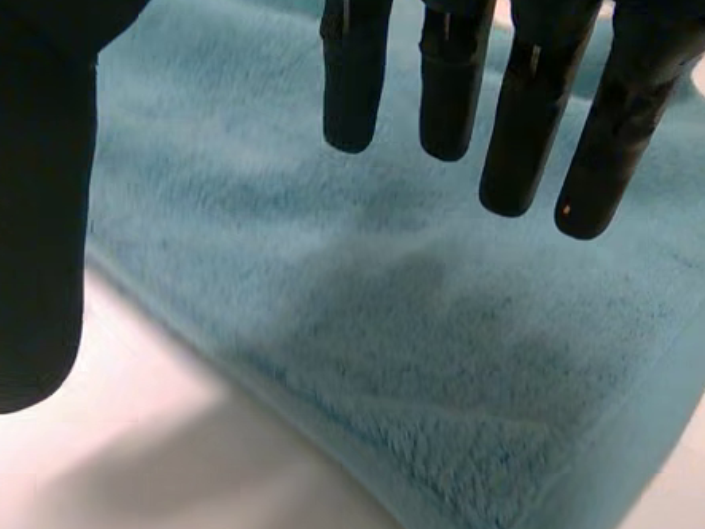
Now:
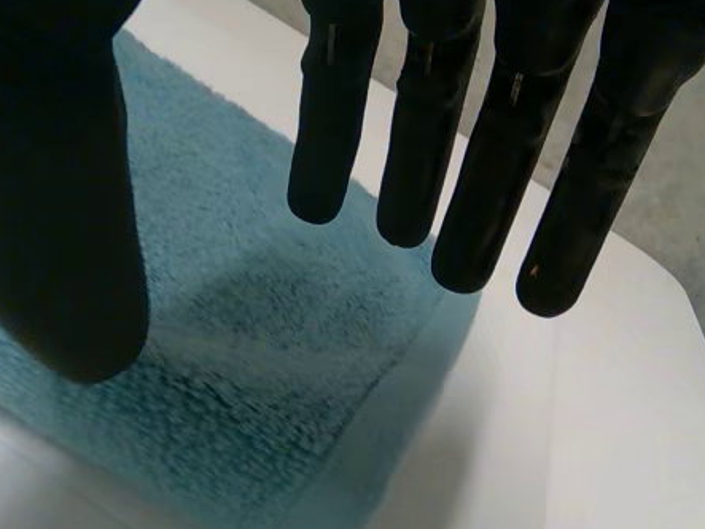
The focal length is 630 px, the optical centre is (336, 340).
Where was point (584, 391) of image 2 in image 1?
out of view
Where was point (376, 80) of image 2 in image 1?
out of view
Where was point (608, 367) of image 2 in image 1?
out of view
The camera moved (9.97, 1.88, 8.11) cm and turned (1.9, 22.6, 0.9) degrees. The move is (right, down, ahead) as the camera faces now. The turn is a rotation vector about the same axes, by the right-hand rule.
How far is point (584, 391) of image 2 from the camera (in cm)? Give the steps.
In image 1: out of view, so can't triangulate
Estimated depth ≈ 28.2 cm
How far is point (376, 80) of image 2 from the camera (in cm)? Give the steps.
In image 1: out of view, so can't triangulate
Estimated depth ≈ 59.6 cm
